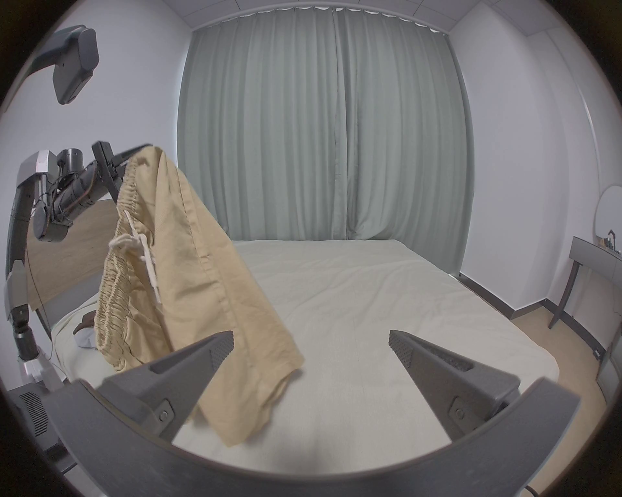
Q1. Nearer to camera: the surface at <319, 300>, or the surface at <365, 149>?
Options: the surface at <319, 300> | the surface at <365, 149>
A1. the surface at <319, 300>

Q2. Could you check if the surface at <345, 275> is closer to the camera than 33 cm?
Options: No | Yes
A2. No

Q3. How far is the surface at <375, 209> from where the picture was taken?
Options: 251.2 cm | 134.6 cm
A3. 134.6 cm

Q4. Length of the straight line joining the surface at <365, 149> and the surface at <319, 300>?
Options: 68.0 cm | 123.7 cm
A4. 123.7 cm

